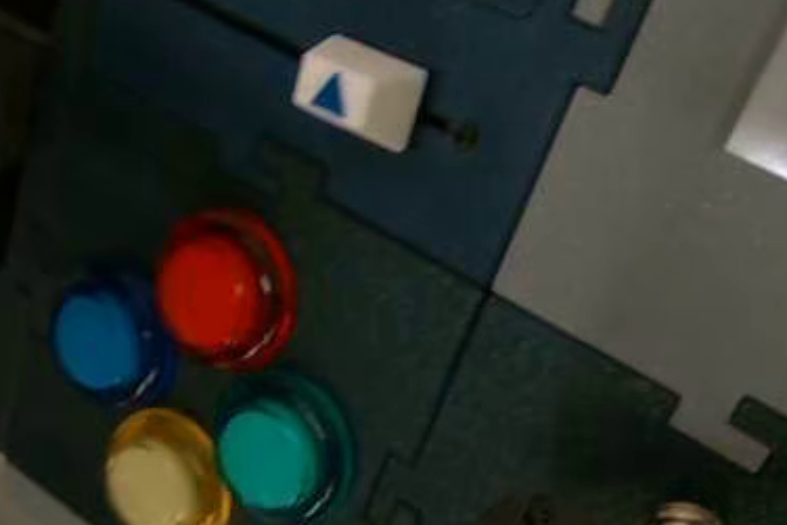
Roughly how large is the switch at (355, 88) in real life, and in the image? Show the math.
Physical span ~ 2.0 cm
Edge pixels: (300, 65), (418, 114)
Span in the image = sqrt((418 - 300)**2 + (114 - 65)**2) = 128 px
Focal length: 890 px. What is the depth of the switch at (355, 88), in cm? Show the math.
Depth = focal length * physical span / span in the image = 890 * 2.0 / 128 = 13.9 cm
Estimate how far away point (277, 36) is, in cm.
15.9
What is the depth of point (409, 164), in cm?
15.4
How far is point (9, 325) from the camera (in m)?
0.205
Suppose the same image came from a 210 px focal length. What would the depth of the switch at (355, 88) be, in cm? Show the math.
Depth = focal length * physical span / span in the image = 210 * 2.0 / 128 = 3.3 cm
